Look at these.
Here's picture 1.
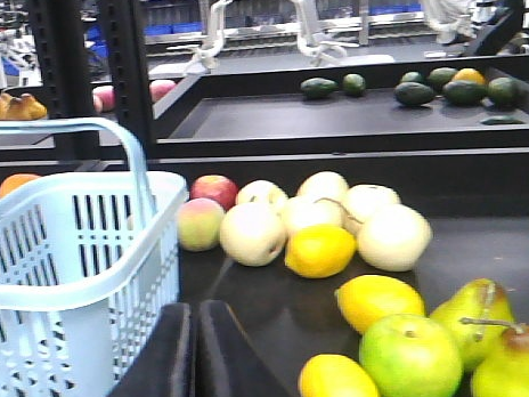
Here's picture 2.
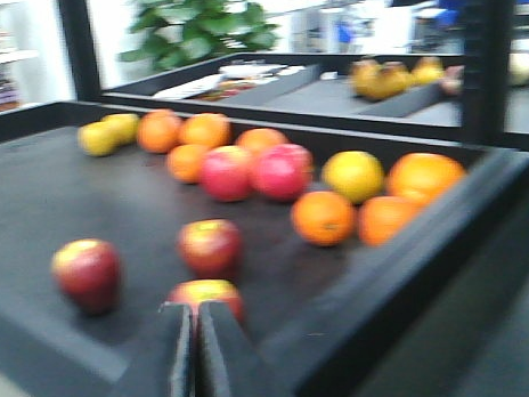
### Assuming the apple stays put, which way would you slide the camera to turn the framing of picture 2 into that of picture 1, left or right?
Left

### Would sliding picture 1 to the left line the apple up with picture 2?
Yes

